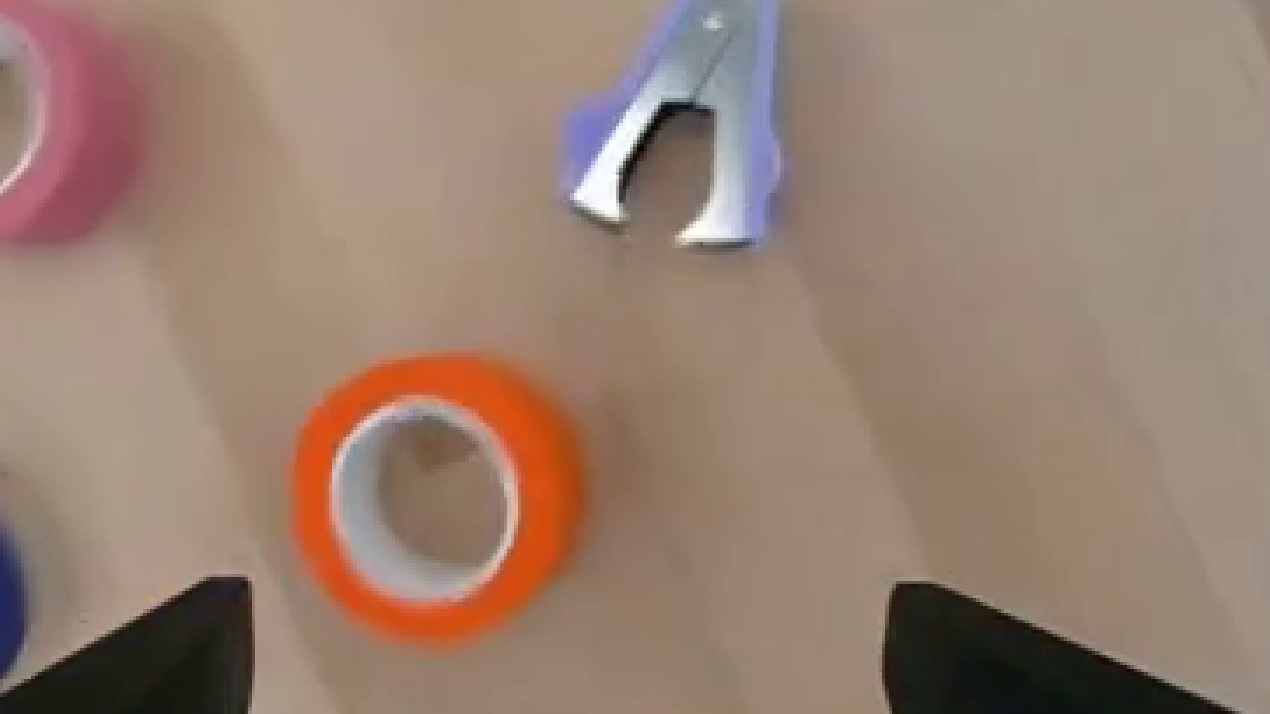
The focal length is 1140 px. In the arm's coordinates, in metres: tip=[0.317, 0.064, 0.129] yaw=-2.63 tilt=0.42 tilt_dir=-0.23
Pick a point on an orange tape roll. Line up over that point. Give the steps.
Orange tape roll: pixel (428, 600)
Where the gripper would land: (730, 471)
Gap right in the picture ≈ -0.060 m
Gap up in the picture ≈ -0.027 m
Picture right, in the arm's axes = (cos(yaw), sin(yaw)) = (cos(-2.63), sin(-2.63)) = (-0.872, -0.490)
Picture up, in the arm's axes = (-sin(yaw), cos(yaw)) = (0.490, -0.872)
Move = gap right × picture right + gap up × picture up = -0.060 × (-0.872, -0.490) + (-0.027) × (0.490, -0.872) = (0.039, 0.053) m
Target = tip + move = (0.317, 0.064) + (0.039, 0.053) = (0.356, 0.117) m
Length of the move = √(0.039² + 0.053²) = 0.066 m
Lined up to begin with (within 0.02 m)? 0.066 ≥ 0.02, so no
